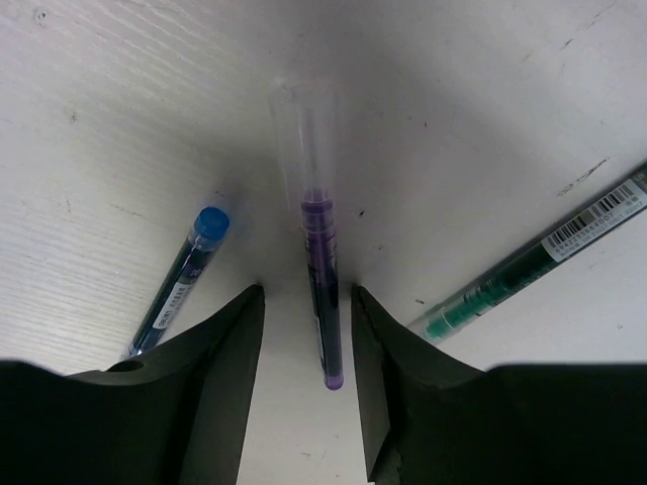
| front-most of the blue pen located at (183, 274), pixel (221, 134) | Pixel (221, 134) |
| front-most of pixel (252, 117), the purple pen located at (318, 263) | Pixel (252, 117) |
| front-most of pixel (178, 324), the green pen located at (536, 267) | The green pen located at (536, 267) |
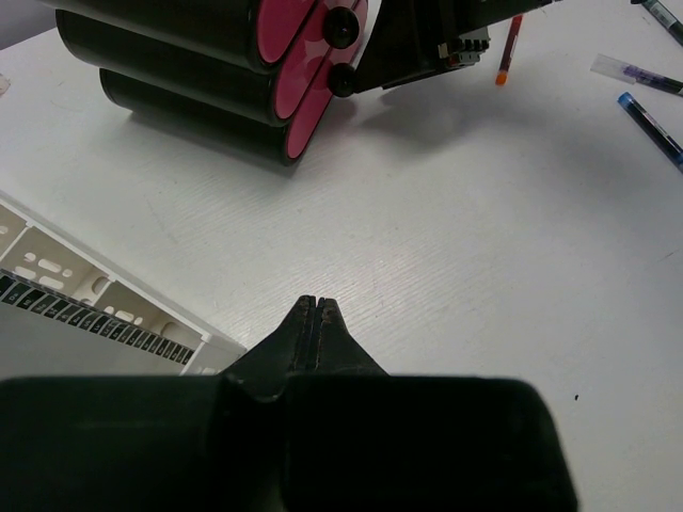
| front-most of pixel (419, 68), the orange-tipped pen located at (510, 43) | Pixel (419, 68) |
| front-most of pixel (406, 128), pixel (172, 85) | Pixel (172, 85) |
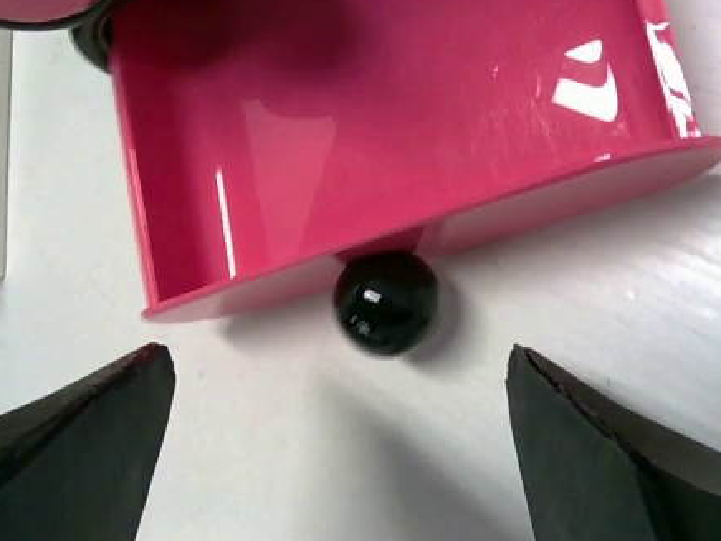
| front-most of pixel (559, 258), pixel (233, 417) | Pixel (559, 258) |
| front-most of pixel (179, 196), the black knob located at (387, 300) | The black knob located at (387, 300) |
